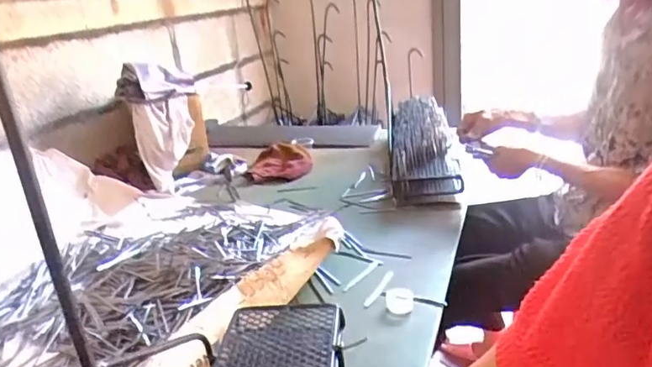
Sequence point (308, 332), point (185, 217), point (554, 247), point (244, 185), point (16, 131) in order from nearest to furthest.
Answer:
point (16, 131), point (308, 332), point (554, 247), point (185, 217), point (244, 185)

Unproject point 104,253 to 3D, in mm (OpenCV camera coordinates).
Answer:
(-477, 150, 1082)

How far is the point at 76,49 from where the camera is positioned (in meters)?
1.50

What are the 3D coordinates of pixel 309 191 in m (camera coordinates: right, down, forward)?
(-0.044, 0.022, 1.350)

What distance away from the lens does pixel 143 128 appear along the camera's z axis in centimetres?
139.7

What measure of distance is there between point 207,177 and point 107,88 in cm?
49.8

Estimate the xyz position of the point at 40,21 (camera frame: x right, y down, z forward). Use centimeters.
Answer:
(-79.4, -45.1, 138.5)

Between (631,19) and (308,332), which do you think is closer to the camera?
(308,332)

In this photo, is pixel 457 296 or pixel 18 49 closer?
pixel 457 296

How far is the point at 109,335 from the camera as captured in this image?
0.77m

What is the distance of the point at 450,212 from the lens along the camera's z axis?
1138 millimetres

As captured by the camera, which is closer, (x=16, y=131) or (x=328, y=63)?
(x=16, y=131)

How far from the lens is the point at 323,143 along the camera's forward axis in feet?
5.48

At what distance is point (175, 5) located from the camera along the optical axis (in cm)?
190.7

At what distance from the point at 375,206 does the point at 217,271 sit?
46.4 cm

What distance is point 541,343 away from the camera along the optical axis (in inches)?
10.81

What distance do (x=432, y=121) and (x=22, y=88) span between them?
1.09 meters

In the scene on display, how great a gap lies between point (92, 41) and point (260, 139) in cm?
61.8

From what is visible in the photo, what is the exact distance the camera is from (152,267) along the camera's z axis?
3.093 feet

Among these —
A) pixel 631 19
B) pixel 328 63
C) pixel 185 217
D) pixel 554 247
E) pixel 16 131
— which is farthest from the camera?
pixel 328 63

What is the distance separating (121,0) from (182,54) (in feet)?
2.47

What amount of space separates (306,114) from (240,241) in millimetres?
1710

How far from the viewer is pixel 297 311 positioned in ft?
2.25
